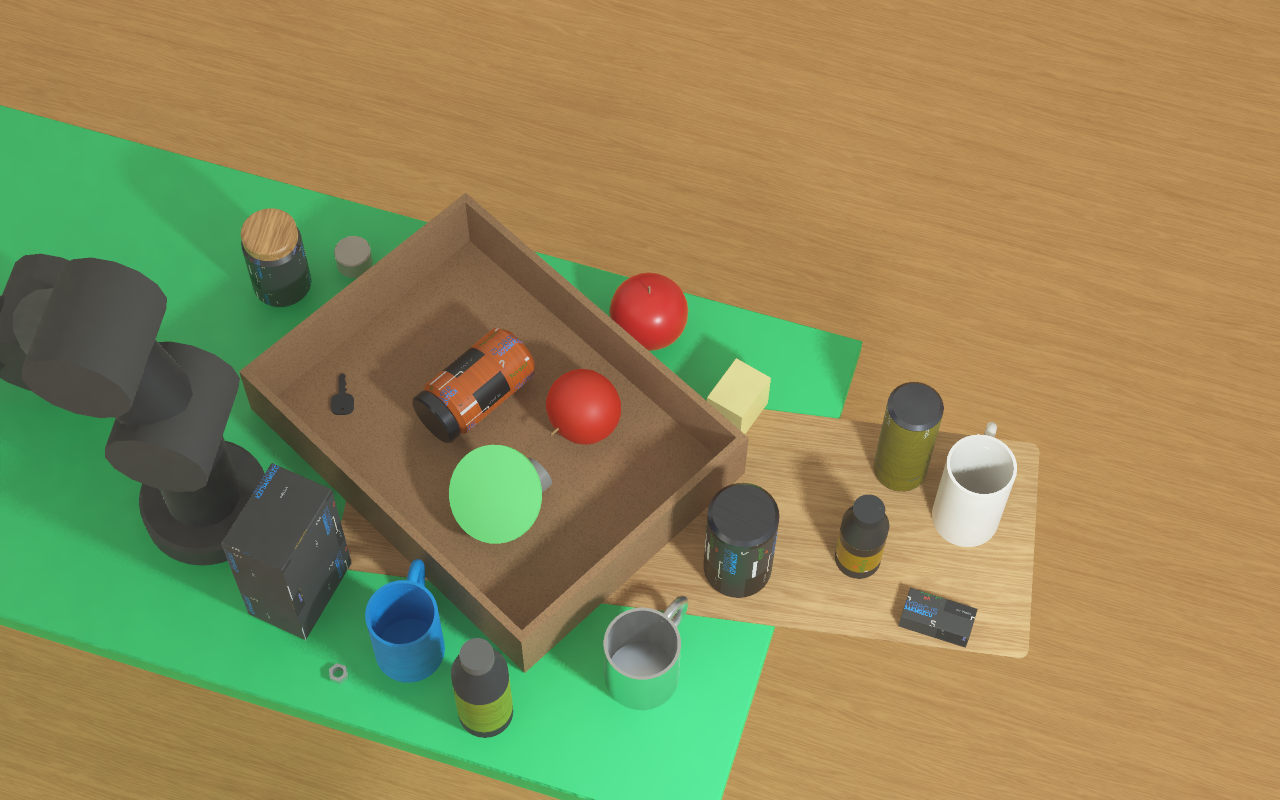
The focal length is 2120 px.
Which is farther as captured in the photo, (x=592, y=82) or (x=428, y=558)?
(x=592, y=82)

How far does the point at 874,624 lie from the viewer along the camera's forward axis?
201.9 cm

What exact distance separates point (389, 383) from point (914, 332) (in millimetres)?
1274

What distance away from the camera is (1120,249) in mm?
3295

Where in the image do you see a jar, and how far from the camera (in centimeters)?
[474,385], 207.1 centimeters

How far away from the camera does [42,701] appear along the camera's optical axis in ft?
9.585

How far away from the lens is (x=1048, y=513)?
3.072m

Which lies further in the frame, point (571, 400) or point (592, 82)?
point (592, 82)

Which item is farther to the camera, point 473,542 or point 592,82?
point 592,82

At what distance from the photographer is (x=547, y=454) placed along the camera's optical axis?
6.895ft

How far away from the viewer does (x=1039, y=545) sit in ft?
9.997

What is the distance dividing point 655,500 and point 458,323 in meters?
0.285

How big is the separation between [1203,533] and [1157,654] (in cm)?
20.8

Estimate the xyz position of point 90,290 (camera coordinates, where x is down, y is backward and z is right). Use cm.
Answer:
(-9.2, -177.3, -46.0)

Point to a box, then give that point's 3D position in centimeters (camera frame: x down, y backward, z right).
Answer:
[287, 551], at (13.4, -187.6, -31.2)

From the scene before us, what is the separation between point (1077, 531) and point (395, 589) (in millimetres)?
1400

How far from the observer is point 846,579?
2041mm

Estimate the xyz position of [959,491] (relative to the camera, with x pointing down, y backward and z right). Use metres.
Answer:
(0.085, -1.972, 0.298)

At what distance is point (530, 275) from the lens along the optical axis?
2158 mm
